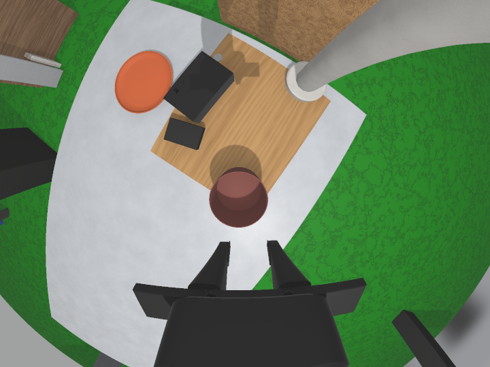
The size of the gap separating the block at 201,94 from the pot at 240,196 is 4.5 inches.
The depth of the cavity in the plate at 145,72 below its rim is 0.4 inches.
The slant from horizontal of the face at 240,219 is 87 degrees.
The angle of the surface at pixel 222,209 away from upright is 4 degrees.
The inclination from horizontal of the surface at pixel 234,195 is 0 degrees.
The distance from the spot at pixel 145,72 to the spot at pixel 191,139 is 7.9 inches.
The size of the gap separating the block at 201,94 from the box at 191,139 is 0.2 inches.
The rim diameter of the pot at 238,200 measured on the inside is 4.1 inches.
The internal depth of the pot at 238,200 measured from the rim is 3.0 inches.
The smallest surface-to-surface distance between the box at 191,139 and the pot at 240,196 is 2.9 inches.
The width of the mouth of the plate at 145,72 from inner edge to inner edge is 5.7 inches.
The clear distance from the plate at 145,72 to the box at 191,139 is 1.7 inches.
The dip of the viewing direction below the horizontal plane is 77 degrees.
